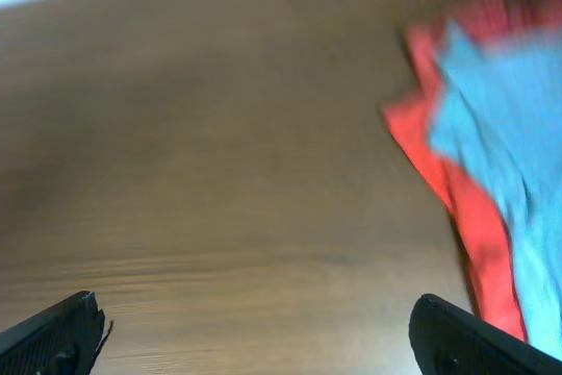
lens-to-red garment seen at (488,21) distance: 37.4 centimeters
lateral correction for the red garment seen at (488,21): right
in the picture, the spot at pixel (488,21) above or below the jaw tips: above
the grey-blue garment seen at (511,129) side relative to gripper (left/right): right
